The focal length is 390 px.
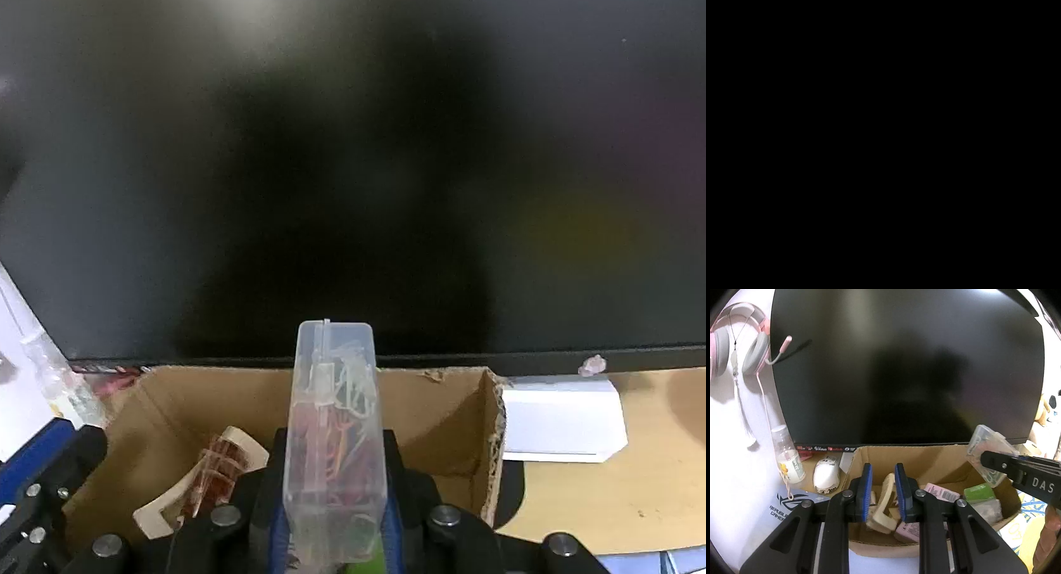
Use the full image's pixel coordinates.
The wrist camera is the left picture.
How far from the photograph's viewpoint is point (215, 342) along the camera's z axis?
0.790 feet

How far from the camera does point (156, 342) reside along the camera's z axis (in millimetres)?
257

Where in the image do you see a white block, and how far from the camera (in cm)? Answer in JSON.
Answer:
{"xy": [563, 421], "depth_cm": 21.3}

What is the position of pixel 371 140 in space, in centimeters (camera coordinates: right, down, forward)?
(0.8, -6.0, 15.2)

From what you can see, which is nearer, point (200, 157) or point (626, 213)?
point (626, 213)

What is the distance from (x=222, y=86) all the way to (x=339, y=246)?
9.2cm

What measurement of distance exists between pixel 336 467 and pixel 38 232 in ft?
0.907

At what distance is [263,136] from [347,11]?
0.216 feet

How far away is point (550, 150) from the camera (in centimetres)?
13.6

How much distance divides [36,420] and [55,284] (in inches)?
9.71

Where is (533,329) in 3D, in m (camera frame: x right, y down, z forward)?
(0.093, 0.019, 0.186)

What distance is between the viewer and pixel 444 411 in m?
0.206

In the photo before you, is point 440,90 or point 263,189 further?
point 263,189

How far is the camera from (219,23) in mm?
128

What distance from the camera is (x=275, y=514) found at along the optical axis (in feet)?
0.239

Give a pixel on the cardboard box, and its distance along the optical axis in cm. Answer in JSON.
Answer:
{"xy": [437, 421], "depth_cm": 21.1}

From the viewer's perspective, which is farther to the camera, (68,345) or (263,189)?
(68,345)

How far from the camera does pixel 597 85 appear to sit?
114mm

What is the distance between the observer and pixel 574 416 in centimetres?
20.9
